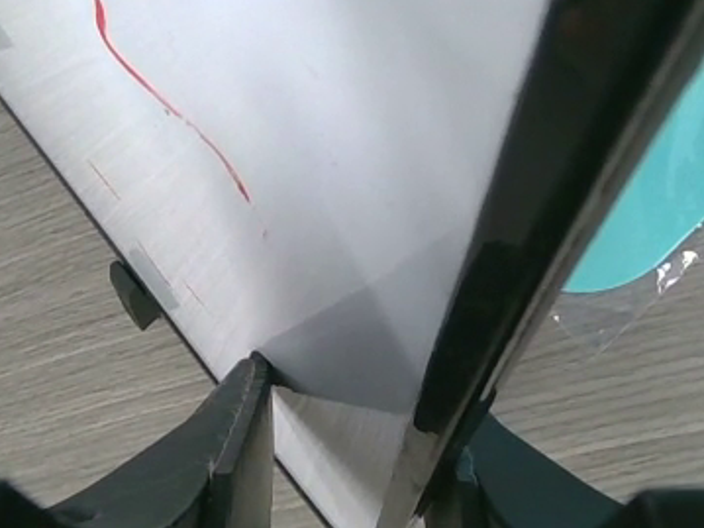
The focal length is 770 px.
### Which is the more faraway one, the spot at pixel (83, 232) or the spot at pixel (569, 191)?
spot at pixel (83, 232)

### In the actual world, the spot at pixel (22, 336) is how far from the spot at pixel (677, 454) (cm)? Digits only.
24.8

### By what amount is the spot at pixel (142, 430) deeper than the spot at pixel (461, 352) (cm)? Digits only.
20.3

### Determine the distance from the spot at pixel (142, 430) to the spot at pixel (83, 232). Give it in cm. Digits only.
8.1

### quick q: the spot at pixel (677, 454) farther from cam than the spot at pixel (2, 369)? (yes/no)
No

